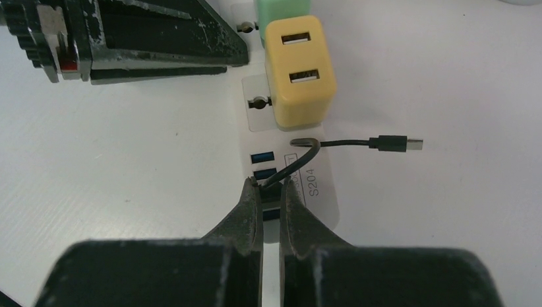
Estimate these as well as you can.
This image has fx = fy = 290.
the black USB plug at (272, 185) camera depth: 13.5 cm
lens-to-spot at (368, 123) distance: 19.2 cm
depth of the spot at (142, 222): 18.0 cm
